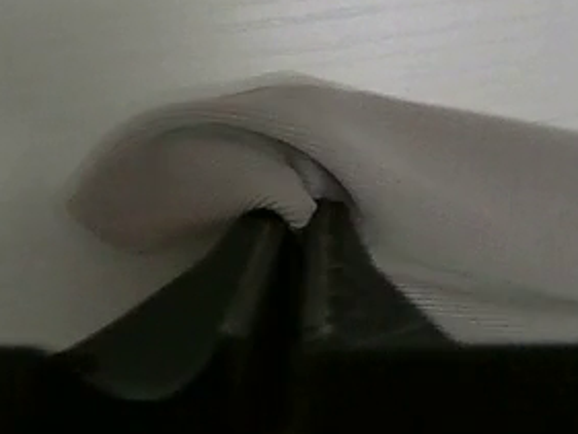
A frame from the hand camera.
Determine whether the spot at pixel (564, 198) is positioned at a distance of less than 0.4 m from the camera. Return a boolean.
True
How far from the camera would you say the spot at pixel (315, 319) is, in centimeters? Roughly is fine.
The spot at pixel (315, 319) sits about 9 cm away.
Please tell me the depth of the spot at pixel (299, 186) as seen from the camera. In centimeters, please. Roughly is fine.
The camera is 15 cm from the spot at pixel (299, 186).
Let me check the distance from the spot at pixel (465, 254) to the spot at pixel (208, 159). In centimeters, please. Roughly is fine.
About 5 cm, straight-line.
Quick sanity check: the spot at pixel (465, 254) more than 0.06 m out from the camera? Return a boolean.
True
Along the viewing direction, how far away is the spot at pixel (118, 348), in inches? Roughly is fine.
About 3 in.
